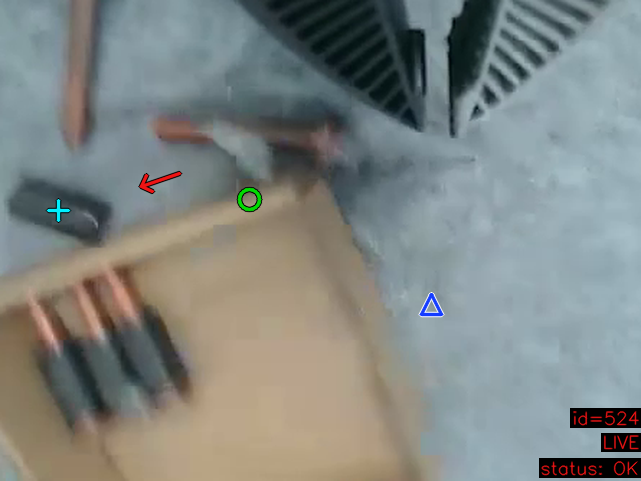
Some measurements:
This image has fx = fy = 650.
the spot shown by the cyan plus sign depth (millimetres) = 259
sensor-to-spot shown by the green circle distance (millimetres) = 217
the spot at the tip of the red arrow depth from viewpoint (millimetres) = 254
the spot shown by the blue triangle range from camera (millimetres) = 263
